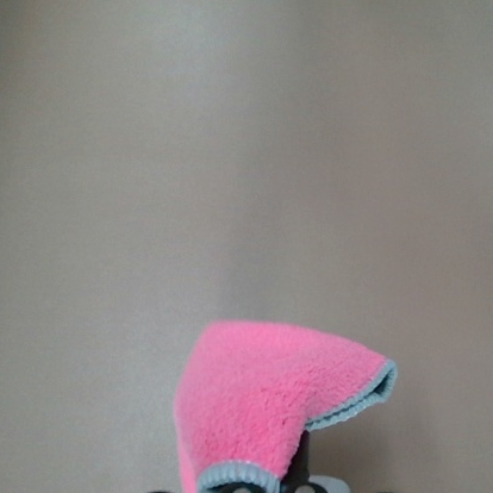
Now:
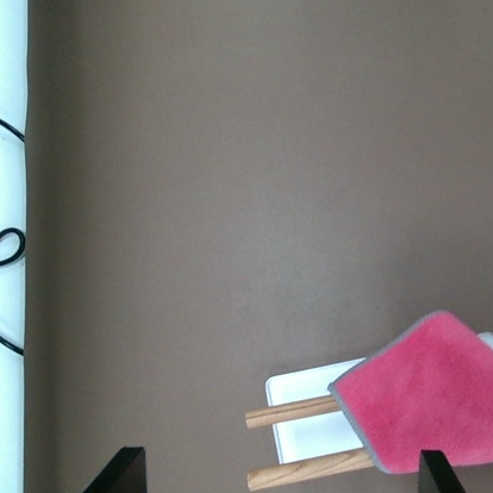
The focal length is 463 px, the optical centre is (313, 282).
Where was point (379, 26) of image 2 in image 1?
[285, 164]
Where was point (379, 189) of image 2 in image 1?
hidden
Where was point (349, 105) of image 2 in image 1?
[249, 238]
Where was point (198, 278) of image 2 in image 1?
[42, 433]
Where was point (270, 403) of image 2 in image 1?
out of view
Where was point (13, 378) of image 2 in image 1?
out of view
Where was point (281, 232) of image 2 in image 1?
[158, 378]
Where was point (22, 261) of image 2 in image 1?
out of view
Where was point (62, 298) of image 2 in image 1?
out of view
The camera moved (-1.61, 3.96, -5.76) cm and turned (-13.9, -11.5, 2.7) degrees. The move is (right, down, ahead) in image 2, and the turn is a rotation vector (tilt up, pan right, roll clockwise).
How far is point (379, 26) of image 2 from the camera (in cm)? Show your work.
Same point in image 1: (285, 164)
Lens distortion: small
With the camera's turn undone = (285, 164) rotated by (13.9, 11.5, -2.7) degrees = (372, 31)
Parallax in x = 372 − 379 = -7 px, too small to triangulate
Depth by eye ≈ 51.8 cm
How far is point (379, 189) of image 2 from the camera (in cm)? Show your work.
Same point in image 1: hidden, so can't triangulate
Depth by eye ≈ 49.3 cm
